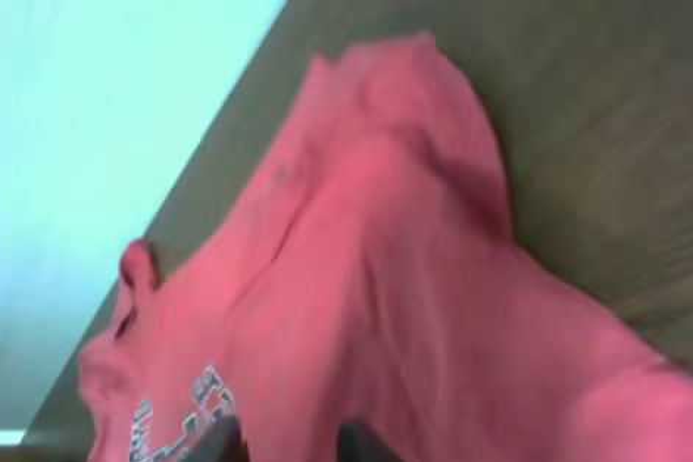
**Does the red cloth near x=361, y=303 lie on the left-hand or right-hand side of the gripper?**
Pretty sure it's right.

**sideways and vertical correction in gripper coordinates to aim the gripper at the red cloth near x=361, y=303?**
Move the gripper 4.2 cm right and 7.4 cm down.

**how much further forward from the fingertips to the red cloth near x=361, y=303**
18.6 cm from the fingertips.

